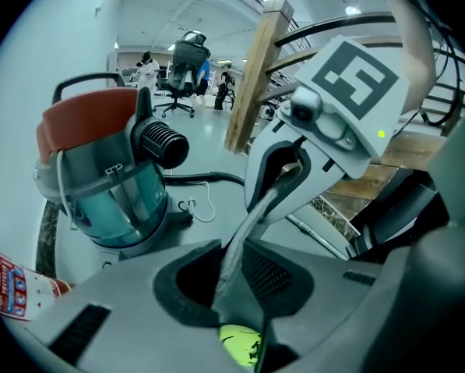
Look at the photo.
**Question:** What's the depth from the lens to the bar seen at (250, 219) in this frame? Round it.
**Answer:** That's 4 inches.

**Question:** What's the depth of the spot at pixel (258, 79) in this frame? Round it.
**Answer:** That's 24 inches.

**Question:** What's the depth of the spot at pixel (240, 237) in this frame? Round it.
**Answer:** That's 4 inches.

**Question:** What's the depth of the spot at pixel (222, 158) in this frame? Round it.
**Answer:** That's 35 inches.

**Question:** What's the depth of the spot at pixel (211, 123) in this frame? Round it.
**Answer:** That's 61 inches.

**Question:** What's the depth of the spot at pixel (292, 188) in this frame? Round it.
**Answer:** That's 4 inches.

